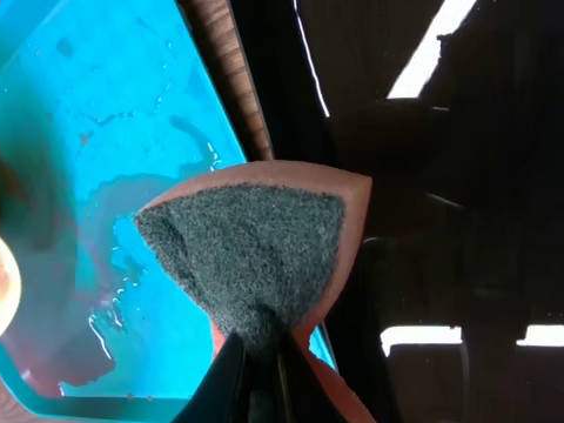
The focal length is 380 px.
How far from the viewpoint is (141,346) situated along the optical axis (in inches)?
11.32

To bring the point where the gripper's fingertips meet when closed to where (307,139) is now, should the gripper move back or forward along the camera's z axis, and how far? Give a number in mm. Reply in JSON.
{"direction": "forward", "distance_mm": 71}

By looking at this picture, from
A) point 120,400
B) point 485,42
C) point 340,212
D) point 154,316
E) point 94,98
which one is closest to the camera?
point 340,212

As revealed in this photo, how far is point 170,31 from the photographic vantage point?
0.603ft

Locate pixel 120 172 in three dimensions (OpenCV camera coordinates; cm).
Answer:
(-10.1, -2.5, 23.2)

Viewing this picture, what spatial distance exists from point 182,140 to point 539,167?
16.0 centimetres

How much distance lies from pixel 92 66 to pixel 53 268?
7.03 inches

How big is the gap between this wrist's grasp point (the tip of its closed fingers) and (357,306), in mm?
106

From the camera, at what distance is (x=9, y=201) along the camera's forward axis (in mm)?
297

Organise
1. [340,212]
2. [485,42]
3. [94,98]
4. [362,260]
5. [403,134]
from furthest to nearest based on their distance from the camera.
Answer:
[94,98], [362,260], [403,134], [485,42], [340,212]

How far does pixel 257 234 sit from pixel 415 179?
0.097 meters

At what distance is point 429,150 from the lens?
154mm

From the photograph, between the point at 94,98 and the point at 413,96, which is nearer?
the point at 413,96

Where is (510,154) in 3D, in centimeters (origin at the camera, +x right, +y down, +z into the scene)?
(8.3, -2.1, 14.3)

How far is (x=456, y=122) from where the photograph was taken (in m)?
0.147

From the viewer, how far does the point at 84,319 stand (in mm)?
310

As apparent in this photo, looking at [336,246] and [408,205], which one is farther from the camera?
[408,205]

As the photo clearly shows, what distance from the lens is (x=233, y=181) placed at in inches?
3.56

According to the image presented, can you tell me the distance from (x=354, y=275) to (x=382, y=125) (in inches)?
2.85

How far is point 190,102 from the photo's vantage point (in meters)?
0.193

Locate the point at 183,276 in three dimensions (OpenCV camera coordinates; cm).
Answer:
(-2.4, 1.6, 9.2)

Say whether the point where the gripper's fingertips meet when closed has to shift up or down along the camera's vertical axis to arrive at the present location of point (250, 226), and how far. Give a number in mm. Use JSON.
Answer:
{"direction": "up", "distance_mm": 31}

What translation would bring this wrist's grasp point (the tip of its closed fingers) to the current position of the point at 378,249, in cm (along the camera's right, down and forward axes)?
(5.0, -1.7, 8.3)

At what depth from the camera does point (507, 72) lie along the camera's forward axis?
13.5 cm

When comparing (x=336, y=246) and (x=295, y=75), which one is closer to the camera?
(x=336, y=246)

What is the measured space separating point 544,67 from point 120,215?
231 mm

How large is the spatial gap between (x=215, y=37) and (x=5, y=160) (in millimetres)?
216
